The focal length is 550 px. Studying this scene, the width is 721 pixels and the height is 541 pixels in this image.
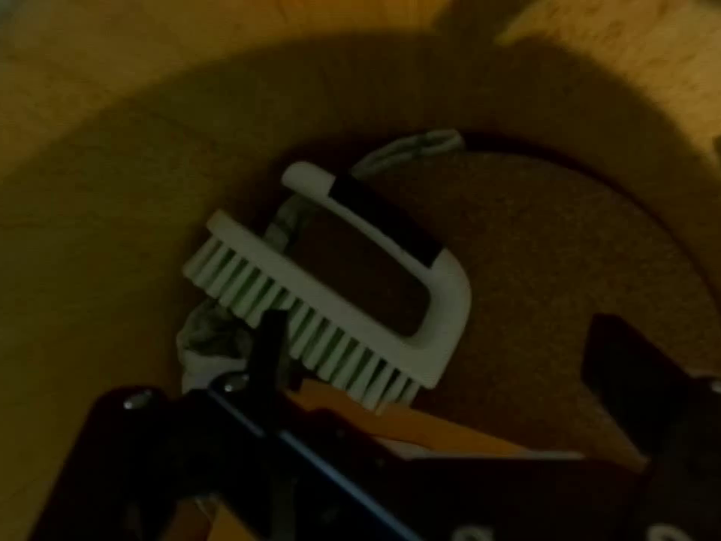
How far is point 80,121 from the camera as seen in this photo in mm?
132

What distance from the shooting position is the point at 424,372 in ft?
0.64

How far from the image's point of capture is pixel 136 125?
146 mm

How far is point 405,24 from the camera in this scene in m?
0.14

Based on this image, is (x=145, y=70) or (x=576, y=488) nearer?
(x=576, y=488)

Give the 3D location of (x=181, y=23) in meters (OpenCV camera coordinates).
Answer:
(-0.040, -0.056, 0.122)

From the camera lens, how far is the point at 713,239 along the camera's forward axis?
0.18 meters

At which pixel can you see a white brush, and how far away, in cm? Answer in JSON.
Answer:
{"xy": [330, 301], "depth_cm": 19.3}

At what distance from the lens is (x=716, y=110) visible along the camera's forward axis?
14.7cm

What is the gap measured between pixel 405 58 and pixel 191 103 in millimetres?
64

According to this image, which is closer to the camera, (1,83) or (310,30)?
(1,83)

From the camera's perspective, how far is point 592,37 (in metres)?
0.14

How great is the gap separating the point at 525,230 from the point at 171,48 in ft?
0.45

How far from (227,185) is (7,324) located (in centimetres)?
8.7

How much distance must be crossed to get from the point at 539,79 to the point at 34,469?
0.659 feet

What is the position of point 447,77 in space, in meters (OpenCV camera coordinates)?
(0.027, -0.061, 0.176)

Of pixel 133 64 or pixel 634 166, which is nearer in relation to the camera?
pixel 133 64

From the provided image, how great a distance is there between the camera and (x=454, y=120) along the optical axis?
0.686 ft
